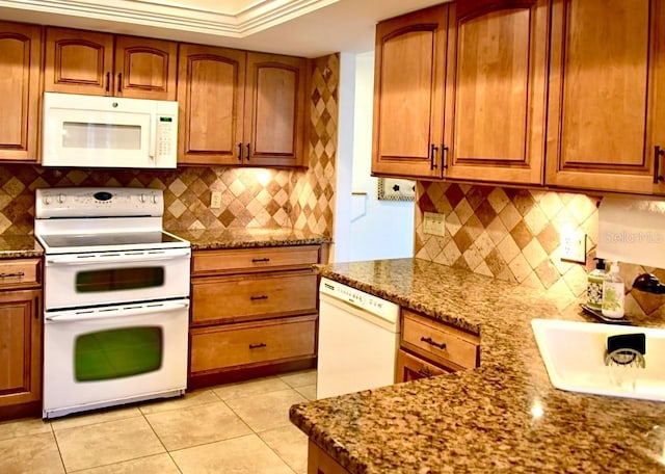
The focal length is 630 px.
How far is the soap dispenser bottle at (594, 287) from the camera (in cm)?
217.0
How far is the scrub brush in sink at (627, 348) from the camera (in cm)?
177.8
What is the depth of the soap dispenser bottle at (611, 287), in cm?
205.7
